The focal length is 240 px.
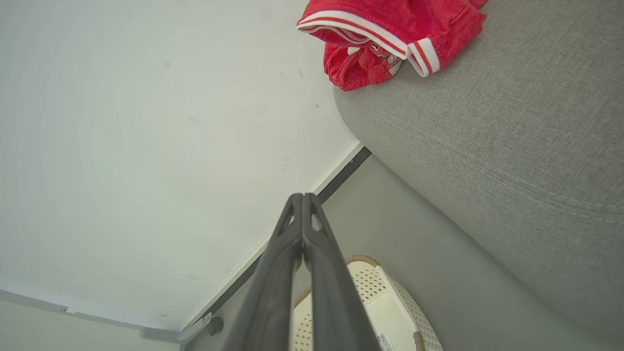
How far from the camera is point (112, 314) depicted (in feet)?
2.81

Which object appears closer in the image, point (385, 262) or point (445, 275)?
point (445, 275)

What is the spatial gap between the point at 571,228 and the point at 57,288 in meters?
1.26

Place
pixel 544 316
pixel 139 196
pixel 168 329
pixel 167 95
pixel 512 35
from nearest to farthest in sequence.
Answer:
pixel 512 35 < pixel 544 316 < pixel 167 95 < pixel 139 196 < pixel 168 329

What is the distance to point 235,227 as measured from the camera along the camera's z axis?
0.80 meters

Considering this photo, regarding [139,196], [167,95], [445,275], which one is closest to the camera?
[445,275]

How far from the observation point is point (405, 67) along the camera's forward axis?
0.930 ft

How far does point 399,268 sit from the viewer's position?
1.754ft

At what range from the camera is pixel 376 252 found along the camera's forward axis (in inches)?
23.36

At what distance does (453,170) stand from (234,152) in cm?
56.2

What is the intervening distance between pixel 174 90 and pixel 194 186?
0.856 ft

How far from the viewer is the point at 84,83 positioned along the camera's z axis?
49.1 cm

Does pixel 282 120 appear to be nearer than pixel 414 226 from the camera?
No

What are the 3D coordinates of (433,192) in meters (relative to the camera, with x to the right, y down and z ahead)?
(0.148, -0.002, 0.288)

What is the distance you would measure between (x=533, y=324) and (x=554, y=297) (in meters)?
0.21

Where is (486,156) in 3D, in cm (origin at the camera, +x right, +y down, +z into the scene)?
(14.4, -3.1, 19.2)

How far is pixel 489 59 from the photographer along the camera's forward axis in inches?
7.80

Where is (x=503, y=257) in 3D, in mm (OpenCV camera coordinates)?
(192, 63, 230)

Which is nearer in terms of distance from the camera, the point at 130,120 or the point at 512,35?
the point at 512,35

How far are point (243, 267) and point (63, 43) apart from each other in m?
0.78

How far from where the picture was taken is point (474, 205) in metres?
0.22

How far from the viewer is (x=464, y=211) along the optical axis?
243mm

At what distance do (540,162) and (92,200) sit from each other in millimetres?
908
